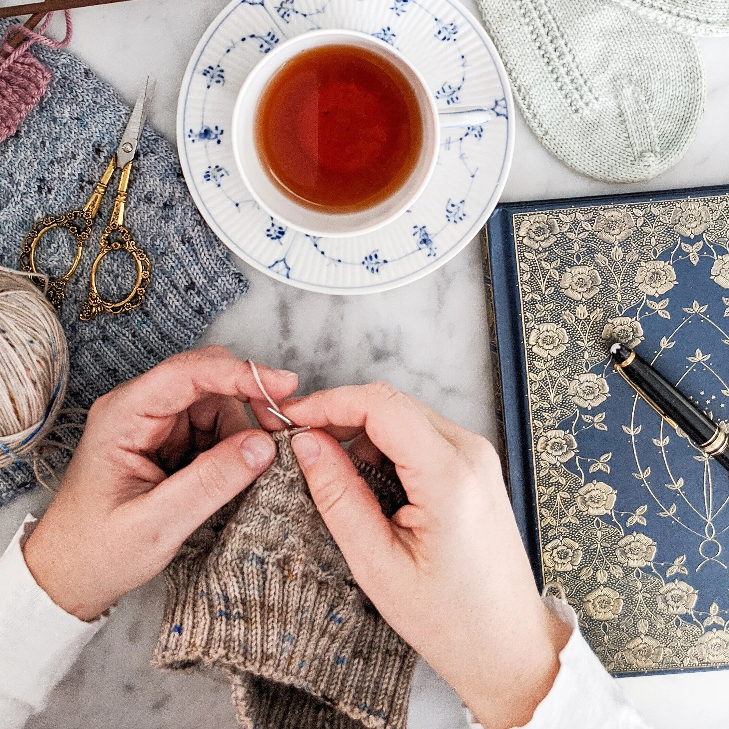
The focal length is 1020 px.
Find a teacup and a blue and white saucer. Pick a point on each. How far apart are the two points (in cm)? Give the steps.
Teacup: pixel (305, 211), depth ≈ 46.0 cm
Blue and white saucer: pixel (436, 60), depth ≈ 46.3 cm
Offset in the image plane ≈ 9.0 cm
Depth offset = 46.3 - 46.0 = 0.3 cm
Straight-line distance = √(offset in the image plane² + depth offset²) = √(9.0² + 0.3²) = 9.0 cm
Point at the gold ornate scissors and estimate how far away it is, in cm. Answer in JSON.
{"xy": [111, 232], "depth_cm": 47.9}
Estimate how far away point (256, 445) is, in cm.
43.3
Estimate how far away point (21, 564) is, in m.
0.464
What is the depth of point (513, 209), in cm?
48.2
